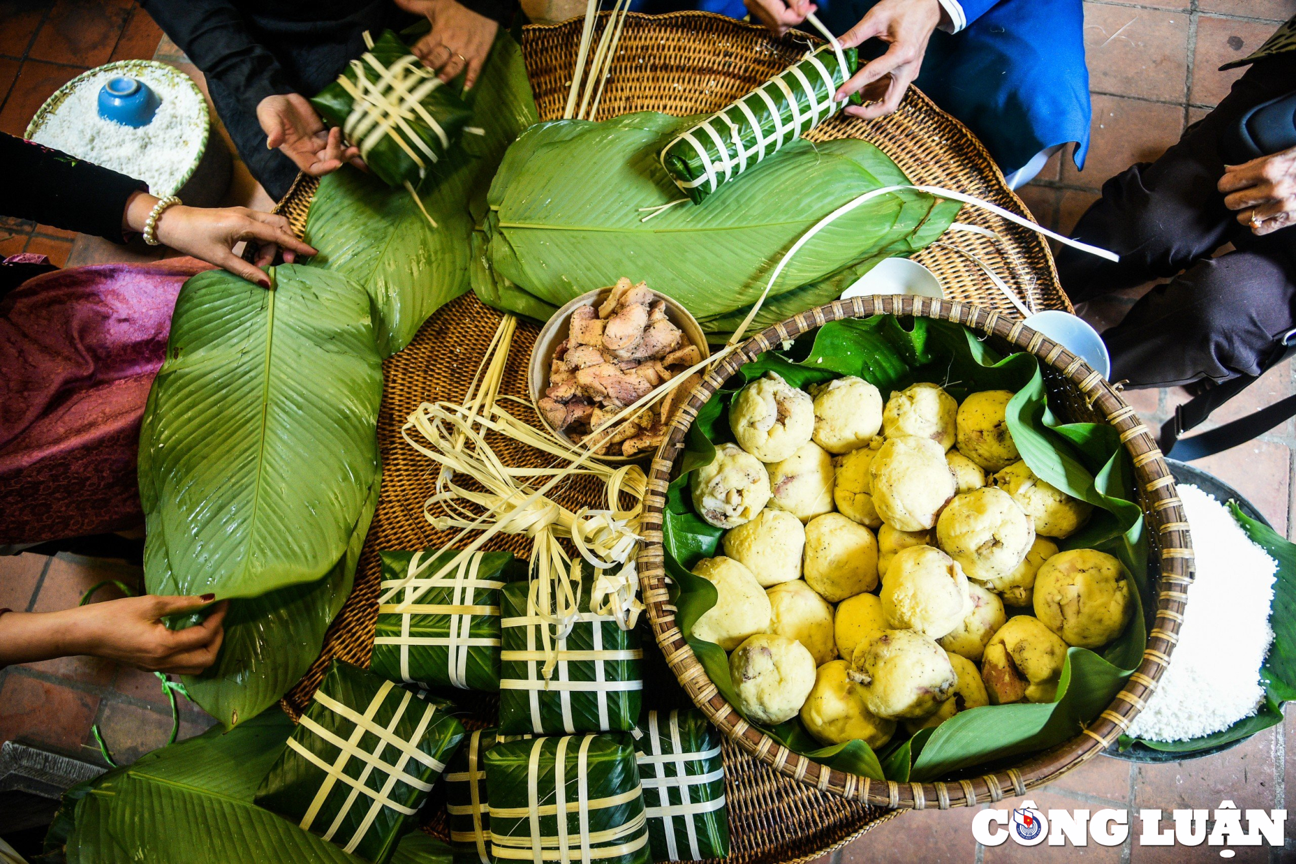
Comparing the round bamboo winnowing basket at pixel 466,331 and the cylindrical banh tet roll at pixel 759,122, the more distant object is the round bamboo winnowing basket.
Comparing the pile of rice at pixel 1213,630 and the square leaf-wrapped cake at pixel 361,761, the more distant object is the pile of rice.
